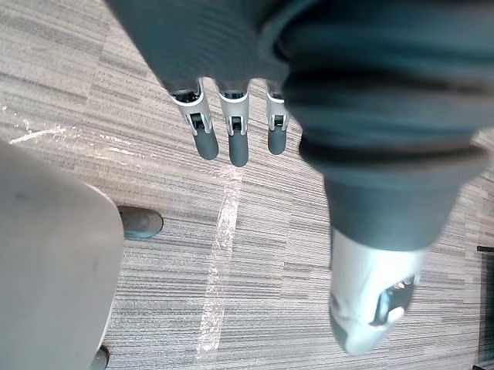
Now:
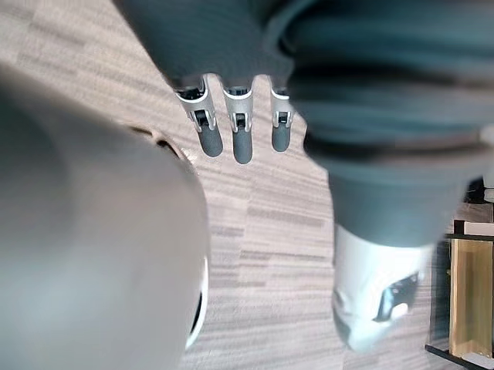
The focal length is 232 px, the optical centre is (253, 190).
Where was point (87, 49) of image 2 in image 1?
[149, 78]
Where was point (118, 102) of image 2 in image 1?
[175, 125]
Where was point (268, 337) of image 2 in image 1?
[309, 350]
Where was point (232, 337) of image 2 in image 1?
[275, 348]
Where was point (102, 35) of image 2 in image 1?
hidden
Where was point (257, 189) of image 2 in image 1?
[298, 201]
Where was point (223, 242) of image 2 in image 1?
[266, 254]
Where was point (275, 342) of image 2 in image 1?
[317, 356]
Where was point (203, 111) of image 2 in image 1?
on the gripper
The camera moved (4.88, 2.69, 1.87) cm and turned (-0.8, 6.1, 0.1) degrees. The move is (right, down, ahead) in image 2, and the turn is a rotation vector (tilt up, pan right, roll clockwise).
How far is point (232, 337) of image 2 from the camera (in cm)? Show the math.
Same point in image 1: (275, 348)
Lens distortion: small
With the camera's turn undone = (275, 348) rotated by (0.8, -6.1, -0.1) degrees = (250, 343)
Parallax in x = 250 - 232 = 18 px
Pixels from centre = 250 - 253 = -3 px
Depth = (focal length * move right - pixels from centre * move ahead) / parallax = (232 * 4.88 - (-3) * 1.87) / 18 = (1132.16 - (-5.61)) / 18 = 1137.77 / 18 = 63.2 cm
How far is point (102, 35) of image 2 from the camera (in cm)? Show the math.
Same point in image 1: hidden, so can't triangulate
Depth ~ 48.6 cm
